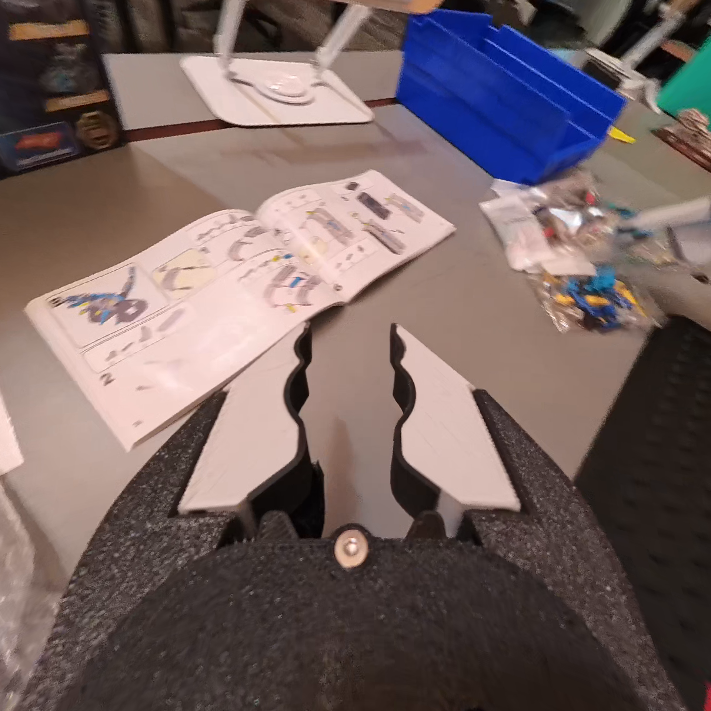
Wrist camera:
Q1. Find the depth of the open instruction booklet located at column 238, row 285. Give it in m.
A1. The open instruction booklet located at column 238, row 285 lies at roughly 0.227 metres from the camera.

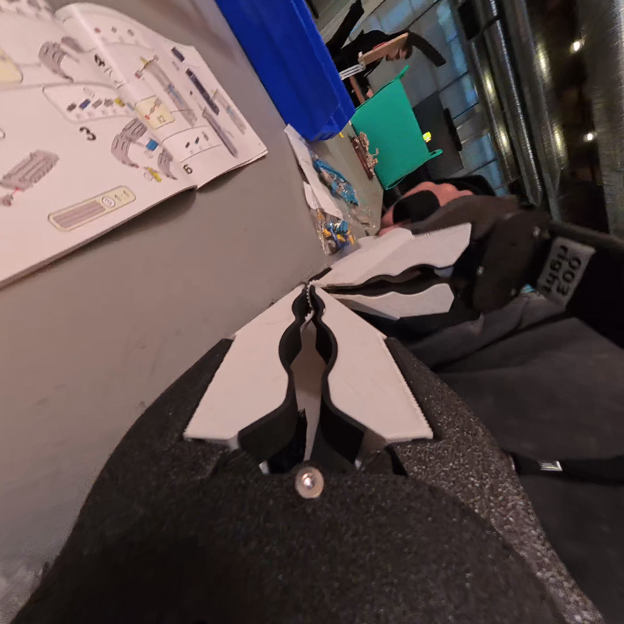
Q2. Find the depth of pixel column 108, row 423. Give it in m.
A2. Pixel column 108, row 423 lies at roughly 0.125 metres from the camera.

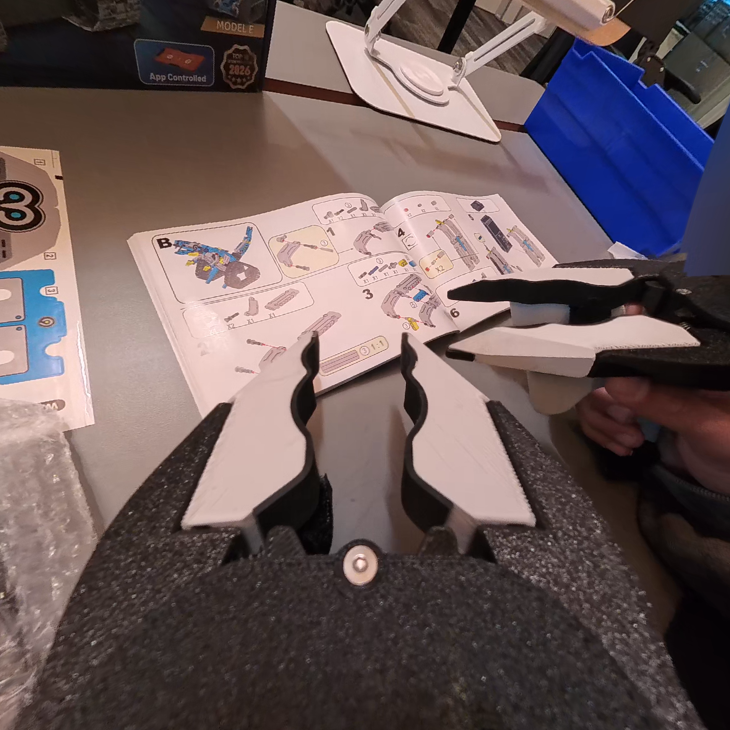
Q3. Find the depth of the dark brown strip located at column 315, row 91. Give it in m.
A3. The dark brown strip located at column 315, row 91 lies at roughly 0.307 metres from the camera.

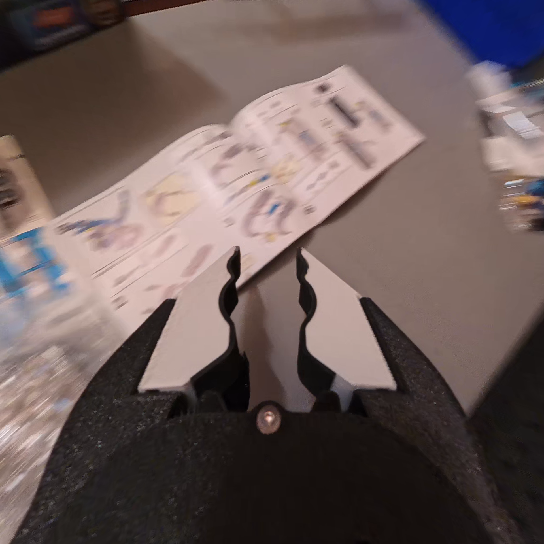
Q4. Find the depth of the open instruction booklet located at column 235, row 176. Give it in m.
A4. The open instruction booklet located at column 235, row 176 lies at roughly 0.197 metres from the camera.

